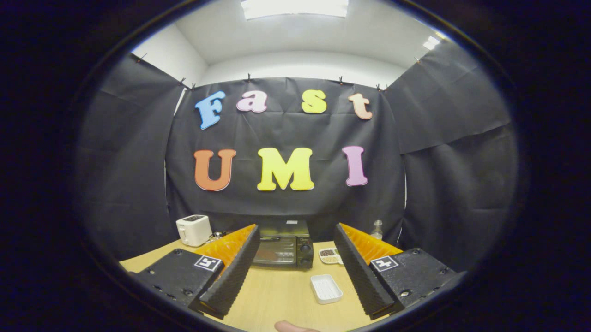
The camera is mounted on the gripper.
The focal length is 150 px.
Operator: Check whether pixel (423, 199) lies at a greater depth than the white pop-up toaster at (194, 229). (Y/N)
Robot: Y.
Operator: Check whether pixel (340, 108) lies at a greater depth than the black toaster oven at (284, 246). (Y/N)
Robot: Y.
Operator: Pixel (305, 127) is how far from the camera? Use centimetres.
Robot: It's 98.3 cm away.
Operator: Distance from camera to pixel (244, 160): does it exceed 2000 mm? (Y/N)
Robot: N.
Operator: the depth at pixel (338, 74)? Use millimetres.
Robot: It's roughly 1078 mm from the lens.
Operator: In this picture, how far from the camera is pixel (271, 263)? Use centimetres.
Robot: It's roughly 46.7 cm from the lens.
